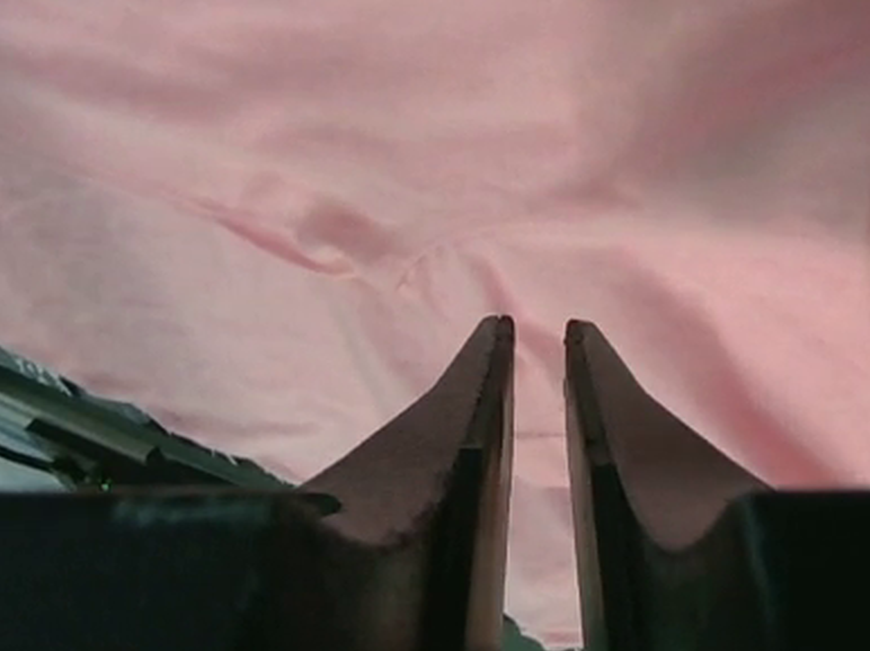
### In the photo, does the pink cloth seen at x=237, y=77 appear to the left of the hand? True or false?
true

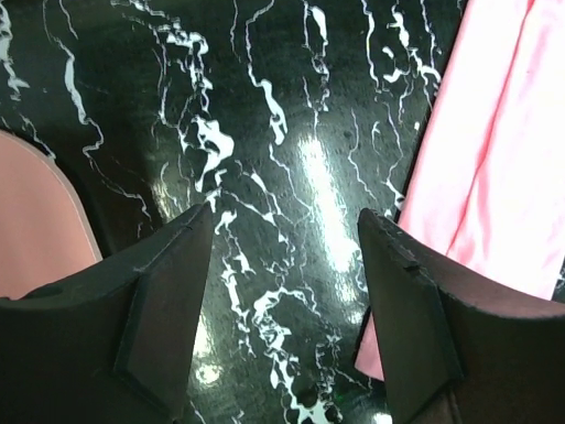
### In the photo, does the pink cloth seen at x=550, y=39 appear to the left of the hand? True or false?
false

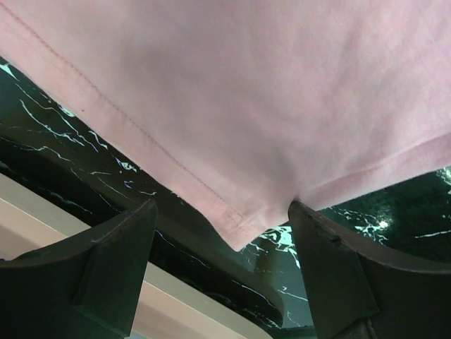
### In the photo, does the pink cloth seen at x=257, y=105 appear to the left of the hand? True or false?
false

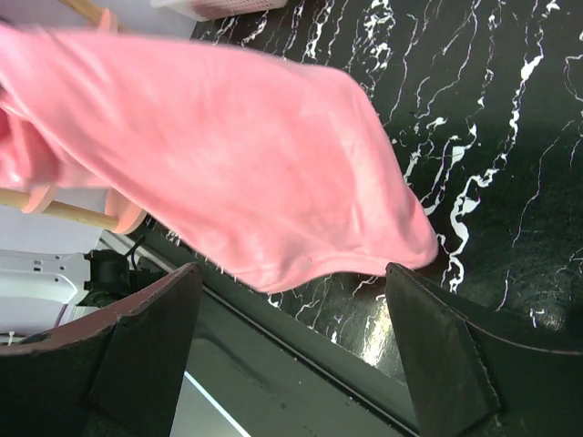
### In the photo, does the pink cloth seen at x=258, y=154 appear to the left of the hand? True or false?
true

